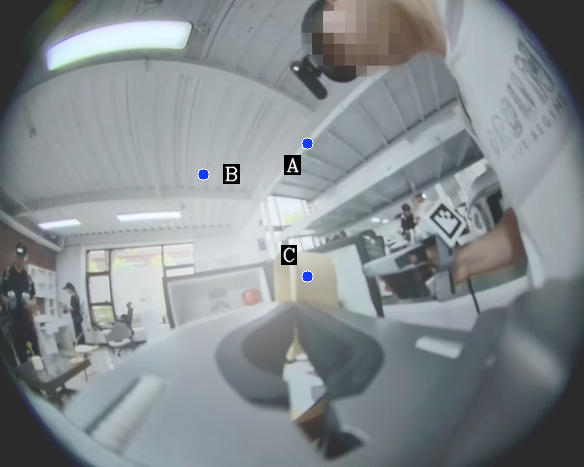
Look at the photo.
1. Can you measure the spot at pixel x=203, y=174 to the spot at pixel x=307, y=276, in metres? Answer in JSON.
{"estimate_m": 2.50}
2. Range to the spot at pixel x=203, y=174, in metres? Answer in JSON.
{"estimate_m": 1.88}
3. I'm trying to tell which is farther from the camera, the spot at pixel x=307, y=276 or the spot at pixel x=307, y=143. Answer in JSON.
{"estimate": "spot at pixel x=307, y=143"}
